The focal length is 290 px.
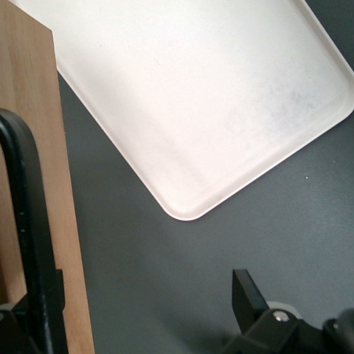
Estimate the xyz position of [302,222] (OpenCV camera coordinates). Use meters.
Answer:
(0.159, 0.058, 0.367)

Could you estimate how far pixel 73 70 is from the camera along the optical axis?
0.354 m

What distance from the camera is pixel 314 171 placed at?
35.4 cm

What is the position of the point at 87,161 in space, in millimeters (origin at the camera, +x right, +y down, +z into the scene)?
(-120, -21, 376)

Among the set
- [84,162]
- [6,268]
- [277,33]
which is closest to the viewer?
[6,268]

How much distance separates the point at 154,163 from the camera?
0.368 meters

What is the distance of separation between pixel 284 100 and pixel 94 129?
239 millimetres

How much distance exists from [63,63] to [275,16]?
26.0 cm

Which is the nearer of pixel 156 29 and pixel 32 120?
pixel 32 120

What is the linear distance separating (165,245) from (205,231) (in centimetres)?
5.9

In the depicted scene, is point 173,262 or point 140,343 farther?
point 140,343

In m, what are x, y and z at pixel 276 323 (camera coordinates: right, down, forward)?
(0.032, 0.047, 0.092)

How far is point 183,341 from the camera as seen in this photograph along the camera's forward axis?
41.4 cm

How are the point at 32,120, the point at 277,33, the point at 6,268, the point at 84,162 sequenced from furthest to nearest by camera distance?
1. the point at 84,162
2. the point at 277,33
3. the point at 32,120
4. the point at 6,268

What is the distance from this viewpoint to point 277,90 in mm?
340

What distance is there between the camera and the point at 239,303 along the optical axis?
12.3 cm

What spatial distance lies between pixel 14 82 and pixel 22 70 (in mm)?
12

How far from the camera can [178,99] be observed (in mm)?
351

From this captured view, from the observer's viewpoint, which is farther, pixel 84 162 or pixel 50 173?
pixel 84 162

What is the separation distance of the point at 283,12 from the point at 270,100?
0.320 ft

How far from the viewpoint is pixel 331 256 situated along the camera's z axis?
1.221 feet

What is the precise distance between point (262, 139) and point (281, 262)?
0.165 meters

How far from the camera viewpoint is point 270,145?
35.3 cm
